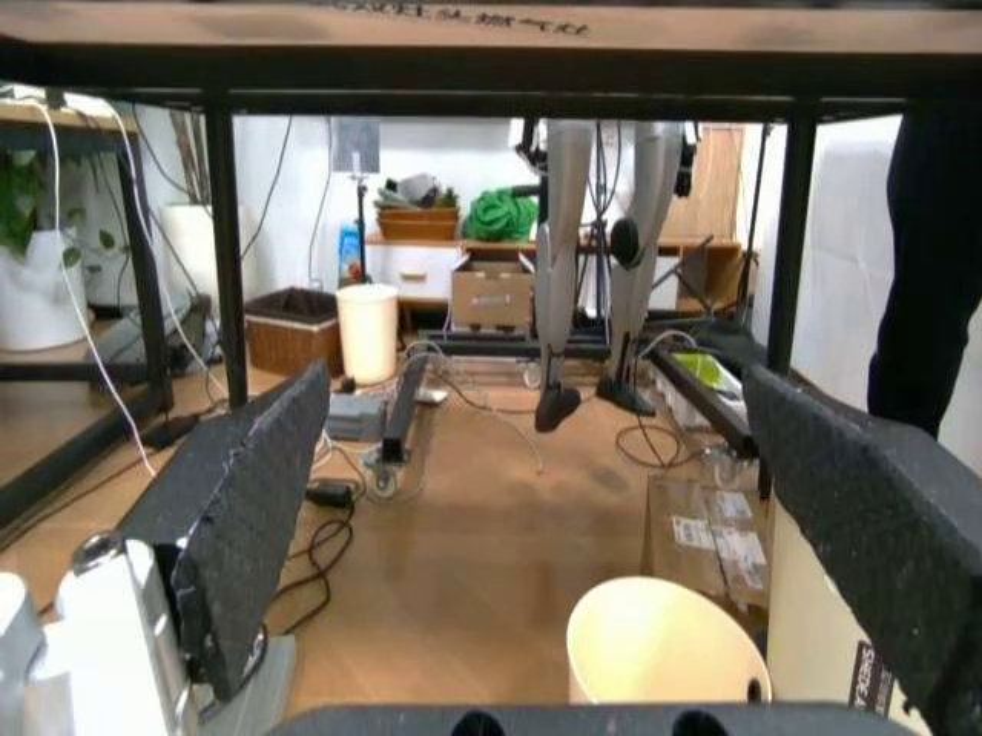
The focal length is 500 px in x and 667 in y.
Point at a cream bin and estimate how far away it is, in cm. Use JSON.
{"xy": [663, 641], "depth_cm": 68.2}
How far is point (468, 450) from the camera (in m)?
1.608
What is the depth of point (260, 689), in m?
0.807
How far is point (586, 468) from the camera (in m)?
1.531
